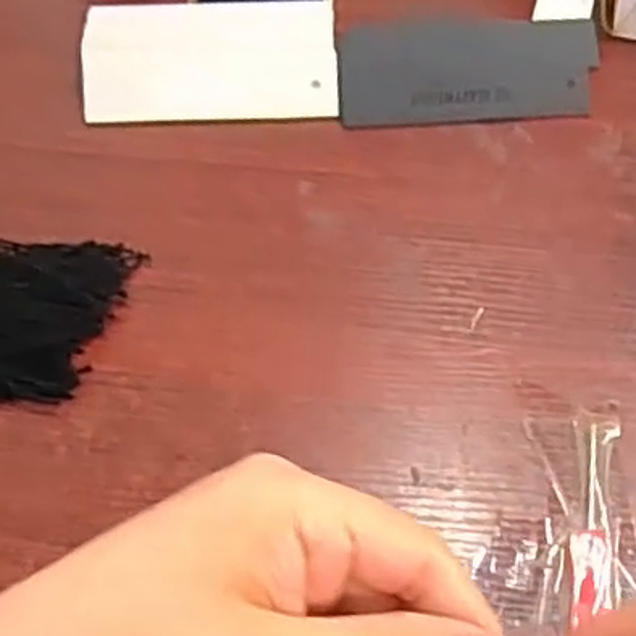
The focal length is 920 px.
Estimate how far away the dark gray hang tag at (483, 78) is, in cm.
47.6
